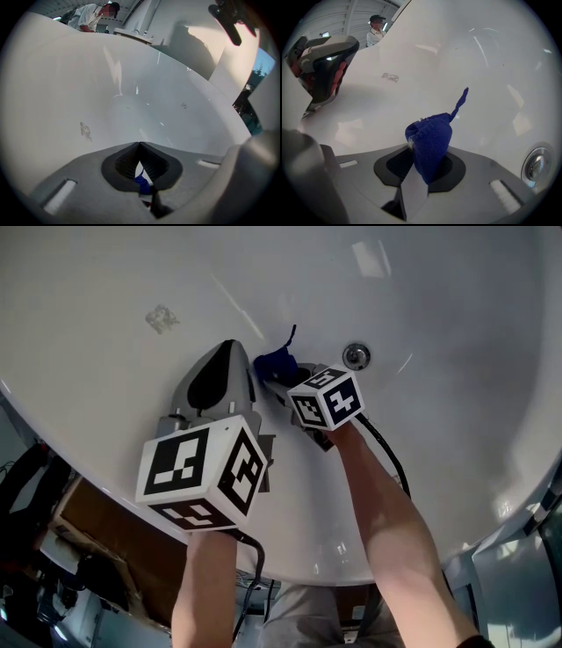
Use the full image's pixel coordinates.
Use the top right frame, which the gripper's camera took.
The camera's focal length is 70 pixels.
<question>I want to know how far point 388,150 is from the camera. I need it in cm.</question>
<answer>approx. 6.8 centimetres</answer>
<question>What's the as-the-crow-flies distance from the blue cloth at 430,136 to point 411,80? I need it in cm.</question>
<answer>approx. 22.5 centimetres</answer>
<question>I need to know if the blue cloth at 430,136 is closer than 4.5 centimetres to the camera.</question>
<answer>no</answer>
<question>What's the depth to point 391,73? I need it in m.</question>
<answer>approx. 0.215 metres</answer>
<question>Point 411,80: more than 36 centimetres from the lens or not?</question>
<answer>no</answer>
